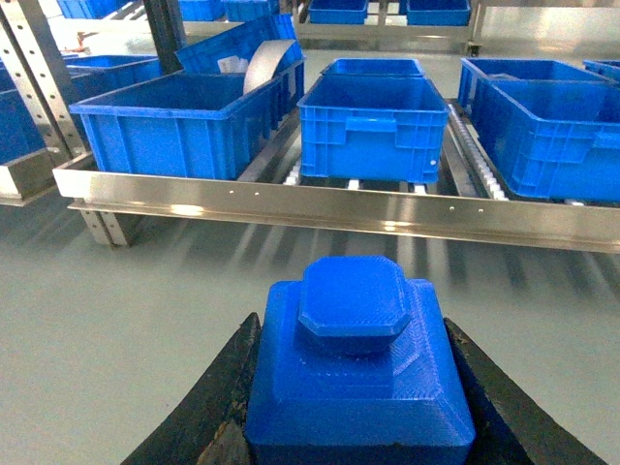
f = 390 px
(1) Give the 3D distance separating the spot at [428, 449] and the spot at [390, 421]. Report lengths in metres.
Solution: around 0.008 metres
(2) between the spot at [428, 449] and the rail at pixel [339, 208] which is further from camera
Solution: the rail at pixel [339, 208]
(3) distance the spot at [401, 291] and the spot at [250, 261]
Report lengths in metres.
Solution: around 1.134 metres
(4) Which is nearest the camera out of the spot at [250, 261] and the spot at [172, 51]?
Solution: the spot at [250, 261]
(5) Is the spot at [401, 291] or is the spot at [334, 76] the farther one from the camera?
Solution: the spot at [334, 76]
